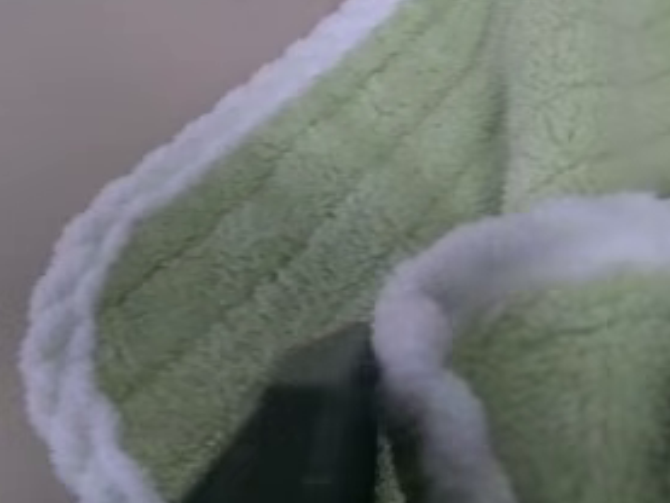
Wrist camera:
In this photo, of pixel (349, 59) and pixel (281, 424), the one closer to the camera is pixel (281, 424).
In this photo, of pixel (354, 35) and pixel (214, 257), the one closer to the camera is pixel (214, 257).
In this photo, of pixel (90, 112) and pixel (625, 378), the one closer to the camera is pixel (625, 378).
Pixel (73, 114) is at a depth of 6.6 in.
